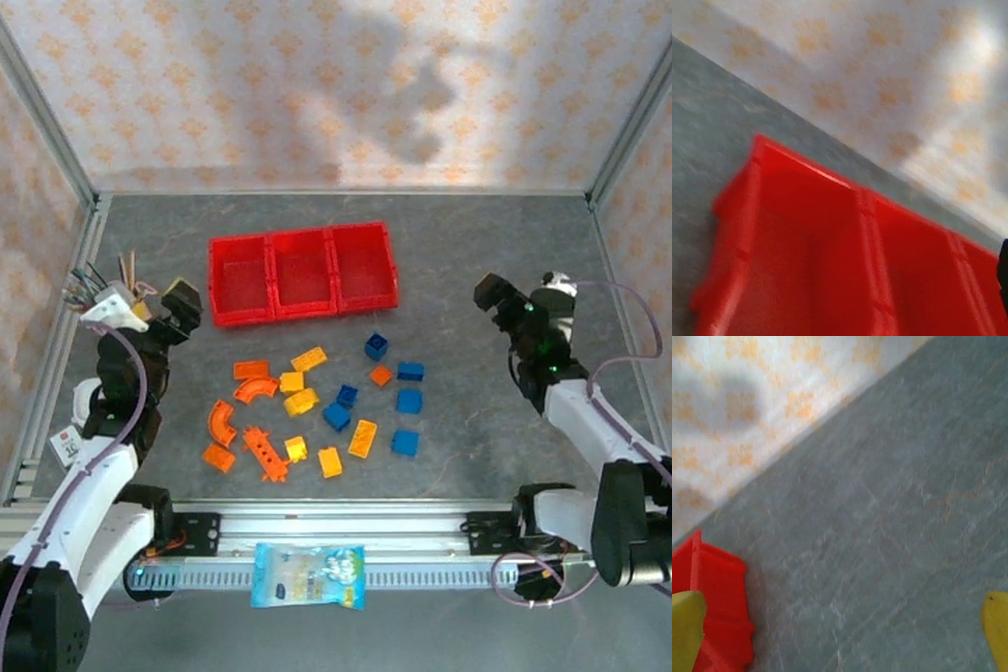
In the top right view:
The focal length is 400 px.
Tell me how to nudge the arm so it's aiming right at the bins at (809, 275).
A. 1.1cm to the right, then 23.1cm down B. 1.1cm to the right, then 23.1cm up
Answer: A
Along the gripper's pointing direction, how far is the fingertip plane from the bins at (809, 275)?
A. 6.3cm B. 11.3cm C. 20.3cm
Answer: C
